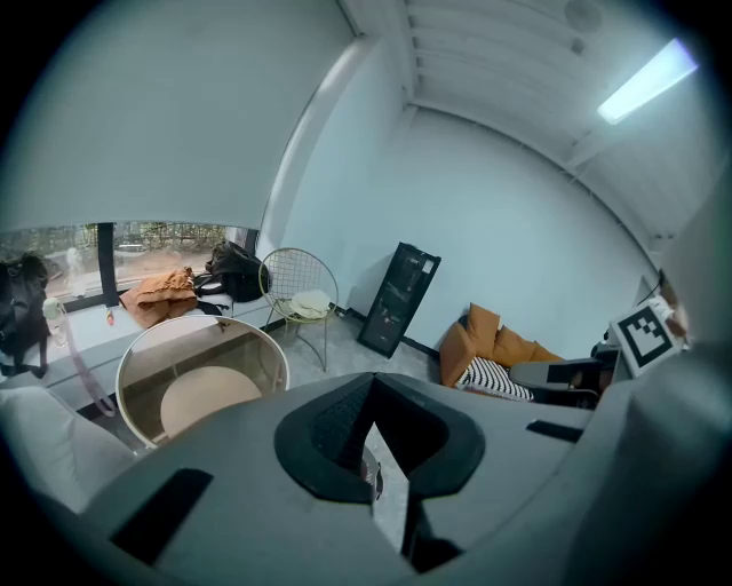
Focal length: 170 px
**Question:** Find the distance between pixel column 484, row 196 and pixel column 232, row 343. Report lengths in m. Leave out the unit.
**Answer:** 2.34

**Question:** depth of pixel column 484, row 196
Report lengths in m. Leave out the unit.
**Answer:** 1.45

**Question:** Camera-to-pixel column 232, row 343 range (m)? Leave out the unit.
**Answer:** 0.66

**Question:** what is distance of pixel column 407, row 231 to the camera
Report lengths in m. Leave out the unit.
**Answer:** 1.73

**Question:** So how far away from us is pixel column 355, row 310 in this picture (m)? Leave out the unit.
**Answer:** 2.06

